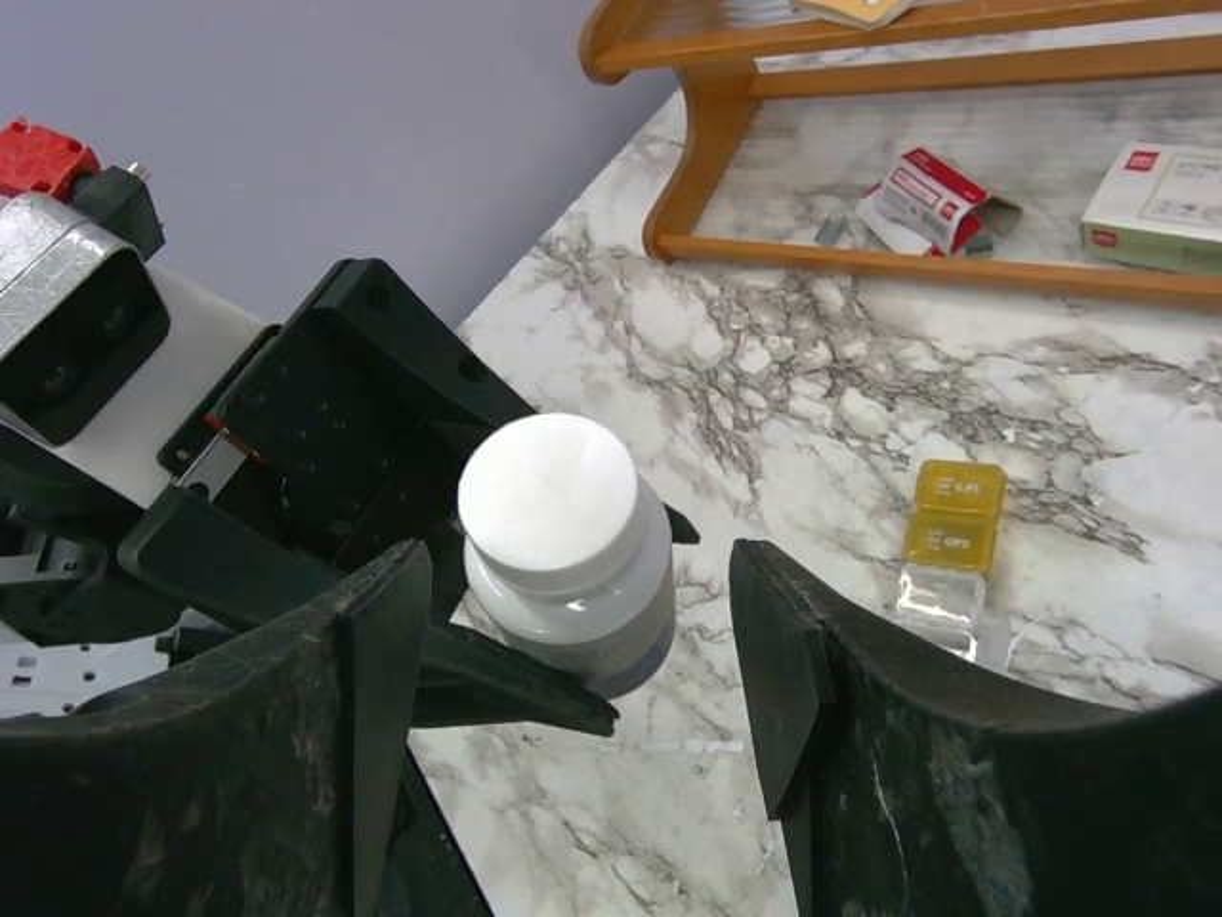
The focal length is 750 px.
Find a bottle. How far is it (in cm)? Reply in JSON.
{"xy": [566, 553], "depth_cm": 15.0}
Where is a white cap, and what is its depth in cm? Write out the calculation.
Position in the image: (548, 488)
Edge pixels: (550, 415), (550, 593)
Span in pixels = 593 - 415 = 178 px
Real span ≈ 3.9 cm
Distance from the camera = focal length × real span / span in pixels = 750 × 3.9 / 178 = 16.4 cm
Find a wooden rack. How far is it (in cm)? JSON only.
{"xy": [715, 39], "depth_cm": 43.8}
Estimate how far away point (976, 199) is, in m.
0.43
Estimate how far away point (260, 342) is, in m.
0.20
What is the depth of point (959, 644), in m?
0.37
